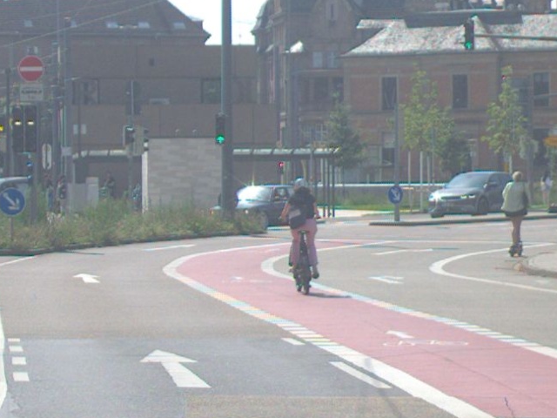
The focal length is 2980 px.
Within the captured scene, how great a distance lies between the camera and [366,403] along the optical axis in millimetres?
19955

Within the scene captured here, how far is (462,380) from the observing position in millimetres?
22059

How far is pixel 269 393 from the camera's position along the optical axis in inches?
809

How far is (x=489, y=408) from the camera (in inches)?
765

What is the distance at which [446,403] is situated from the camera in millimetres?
19923

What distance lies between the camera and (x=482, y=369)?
23.0 metres

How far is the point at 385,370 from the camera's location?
2294 cm

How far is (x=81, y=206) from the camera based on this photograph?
6769 cm
